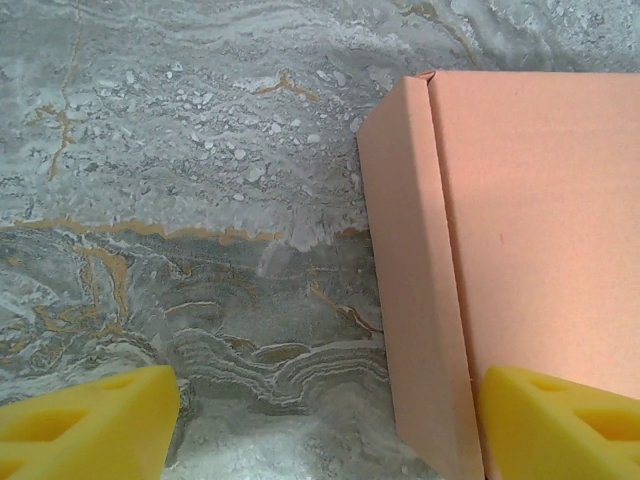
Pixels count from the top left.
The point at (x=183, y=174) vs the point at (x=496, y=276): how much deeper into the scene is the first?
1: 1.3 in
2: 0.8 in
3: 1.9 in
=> 2: 0.8 in
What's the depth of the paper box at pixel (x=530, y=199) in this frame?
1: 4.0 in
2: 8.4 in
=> 1: 4.0 in
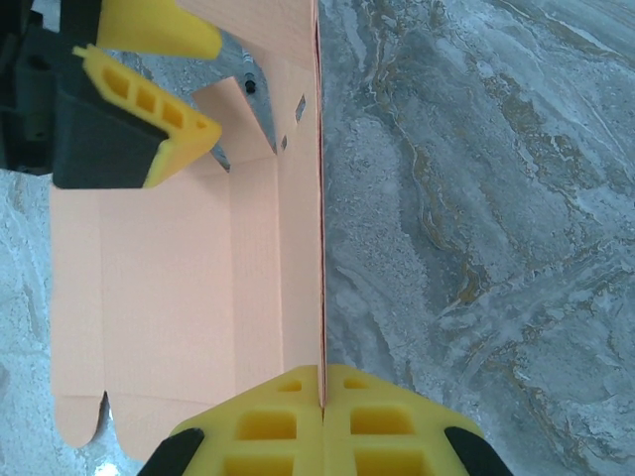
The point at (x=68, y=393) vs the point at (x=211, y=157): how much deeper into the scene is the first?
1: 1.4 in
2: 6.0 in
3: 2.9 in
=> 1: 1.4 in
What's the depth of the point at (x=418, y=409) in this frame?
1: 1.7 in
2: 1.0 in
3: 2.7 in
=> 3: 2.7 in
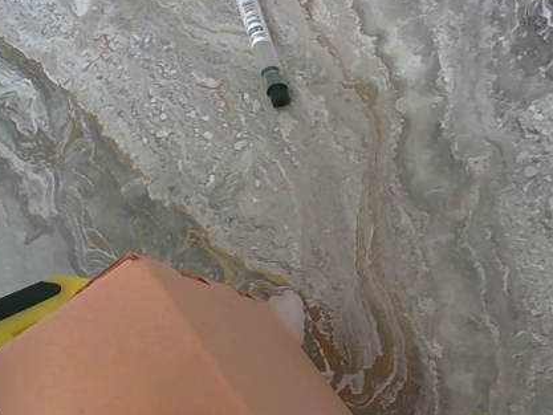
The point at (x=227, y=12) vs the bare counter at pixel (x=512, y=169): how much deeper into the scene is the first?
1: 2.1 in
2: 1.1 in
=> 1: 2.1 in
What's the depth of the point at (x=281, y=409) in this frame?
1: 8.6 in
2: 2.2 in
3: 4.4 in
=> 3: 4.4 in
